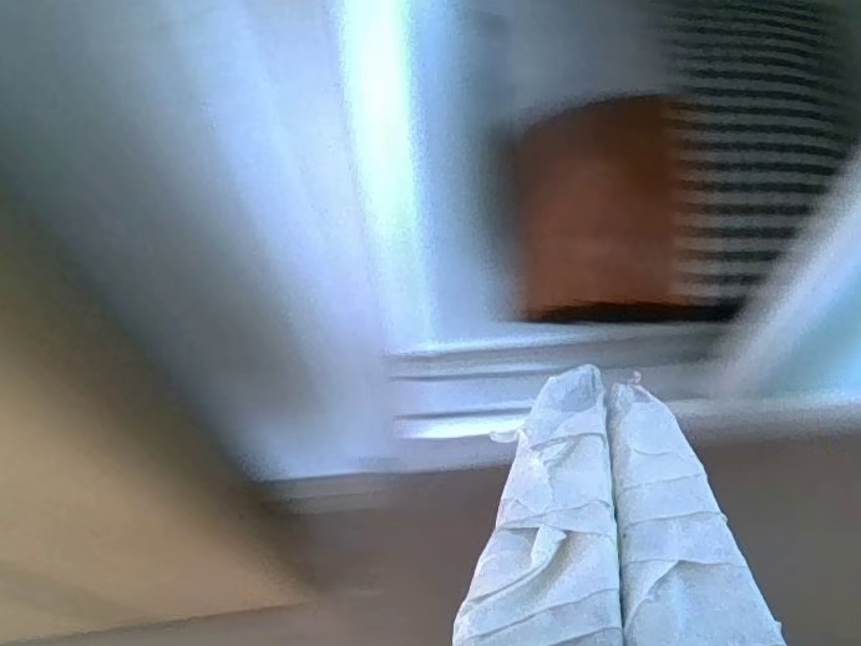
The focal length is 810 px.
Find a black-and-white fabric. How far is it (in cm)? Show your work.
Position in the image: (786, 160)
Edge pixels: (679, 150), (850, 140)
Size in pixels = sqrt((850 - 679)^2 + (150 - 140)^2) = 171 px
Actual size ≈ 17.5 cm
Distance = focal length * actual size / size in pixels = 810 * 17.5 / 171 = 82.9 cm
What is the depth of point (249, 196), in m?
0.386
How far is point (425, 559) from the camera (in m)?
0.832
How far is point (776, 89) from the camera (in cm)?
79.7
